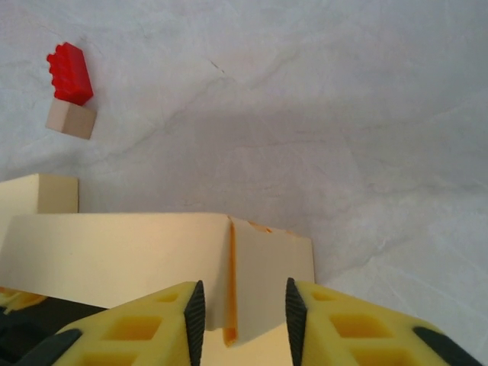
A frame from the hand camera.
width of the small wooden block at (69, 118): 3 cm
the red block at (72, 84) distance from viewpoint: 30 cm
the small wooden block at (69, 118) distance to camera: 28 cm
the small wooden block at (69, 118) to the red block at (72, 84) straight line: 4 cm
